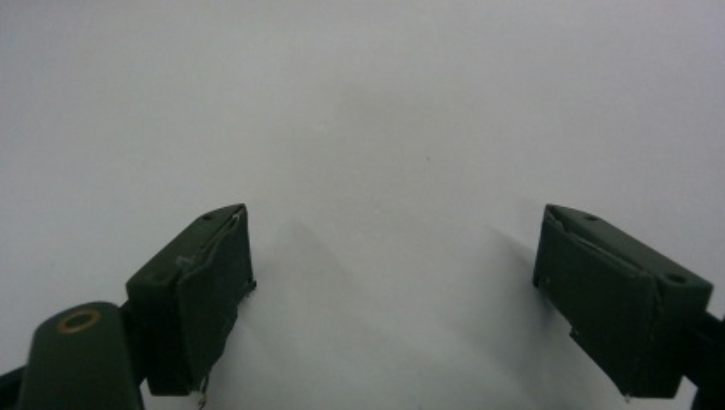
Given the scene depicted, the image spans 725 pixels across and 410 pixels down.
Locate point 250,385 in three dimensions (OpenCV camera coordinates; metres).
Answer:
(-0.027, 0.044, 0.091)

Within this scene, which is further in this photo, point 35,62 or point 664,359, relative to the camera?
point 35,62

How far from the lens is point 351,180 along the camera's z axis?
0.118m

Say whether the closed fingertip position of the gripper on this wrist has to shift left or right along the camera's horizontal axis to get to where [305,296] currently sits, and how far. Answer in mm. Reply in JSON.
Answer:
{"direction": "left", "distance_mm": 24}

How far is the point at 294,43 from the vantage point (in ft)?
0.491

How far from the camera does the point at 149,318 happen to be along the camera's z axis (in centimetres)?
5.8

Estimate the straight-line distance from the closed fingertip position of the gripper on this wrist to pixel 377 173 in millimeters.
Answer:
18

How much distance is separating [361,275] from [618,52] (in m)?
0.141

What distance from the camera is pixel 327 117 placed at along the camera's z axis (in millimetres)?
131

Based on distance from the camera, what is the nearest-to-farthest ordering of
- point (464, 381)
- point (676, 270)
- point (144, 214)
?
point (676, 270), point (464, 381), point (144, 214)

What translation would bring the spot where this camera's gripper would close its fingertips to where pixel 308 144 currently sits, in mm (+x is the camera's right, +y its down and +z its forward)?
(-27, -27, 12)

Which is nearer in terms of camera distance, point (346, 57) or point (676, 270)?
point (676, 270)

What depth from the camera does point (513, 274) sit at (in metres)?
0.104

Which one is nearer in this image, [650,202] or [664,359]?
[664,359]

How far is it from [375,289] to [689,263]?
0.300ft

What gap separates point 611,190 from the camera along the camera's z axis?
11.8 centimetres

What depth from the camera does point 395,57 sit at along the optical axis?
0.146 meters

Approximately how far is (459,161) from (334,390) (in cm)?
7.8

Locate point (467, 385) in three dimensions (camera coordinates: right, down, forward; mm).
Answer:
(26, 45, 91)

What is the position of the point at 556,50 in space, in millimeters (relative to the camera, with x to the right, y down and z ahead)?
(79, -63, 150)

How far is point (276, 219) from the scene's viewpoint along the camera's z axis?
112 mm

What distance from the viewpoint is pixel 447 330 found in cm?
9.7

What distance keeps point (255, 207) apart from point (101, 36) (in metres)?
0.108

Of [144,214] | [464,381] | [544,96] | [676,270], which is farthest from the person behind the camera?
[544,96]

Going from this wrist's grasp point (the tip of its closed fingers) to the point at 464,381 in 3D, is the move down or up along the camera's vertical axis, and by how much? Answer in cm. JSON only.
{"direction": "down", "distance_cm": 3.7}

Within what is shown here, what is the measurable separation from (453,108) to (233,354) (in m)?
0.105

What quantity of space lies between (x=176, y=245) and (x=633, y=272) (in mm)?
80
